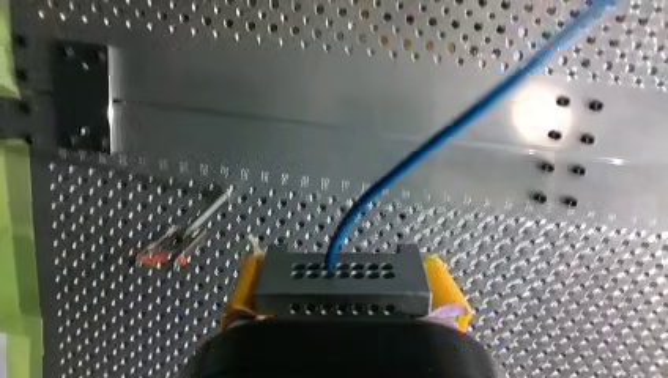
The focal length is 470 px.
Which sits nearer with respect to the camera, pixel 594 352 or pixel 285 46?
pixel 285 46

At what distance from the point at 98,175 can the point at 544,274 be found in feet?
1.499

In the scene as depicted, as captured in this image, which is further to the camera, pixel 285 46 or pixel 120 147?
pixel 120 147

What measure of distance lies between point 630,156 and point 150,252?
426 mm

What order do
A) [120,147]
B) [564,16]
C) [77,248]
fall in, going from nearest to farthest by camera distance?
[564,16], [120,147], [77,248]

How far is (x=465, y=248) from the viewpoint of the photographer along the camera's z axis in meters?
0.477

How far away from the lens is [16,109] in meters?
0.456

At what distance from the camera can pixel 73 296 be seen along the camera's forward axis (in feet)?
1.674

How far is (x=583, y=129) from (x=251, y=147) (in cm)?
31.1

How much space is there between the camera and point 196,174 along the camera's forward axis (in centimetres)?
46.8

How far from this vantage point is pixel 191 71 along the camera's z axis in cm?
44.0

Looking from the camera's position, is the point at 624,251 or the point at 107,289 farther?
the point at 107,289

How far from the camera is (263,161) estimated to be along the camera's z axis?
0.461 meters

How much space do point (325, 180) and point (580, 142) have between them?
0.241 meters

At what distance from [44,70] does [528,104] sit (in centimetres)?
44.9

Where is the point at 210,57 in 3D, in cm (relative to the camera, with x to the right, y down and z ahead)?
(-11.5, -13.3, 43.6)

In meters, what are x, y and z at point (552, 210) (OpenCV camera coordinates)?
(0.210, 0.008, 0.461)

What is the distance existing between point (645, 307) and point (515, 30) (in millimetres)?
310

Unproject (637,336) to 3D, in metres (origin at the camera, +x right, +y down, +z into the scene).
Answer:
(0.315, 0.140, 0.497)

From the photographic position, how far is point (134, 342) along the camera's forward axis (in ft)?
1.717

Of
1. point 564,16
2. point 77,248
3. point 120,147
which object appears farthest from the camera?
point 77,248

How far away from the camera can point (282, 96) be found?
1.453 feet

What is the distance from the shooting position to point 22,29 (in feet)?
1.428
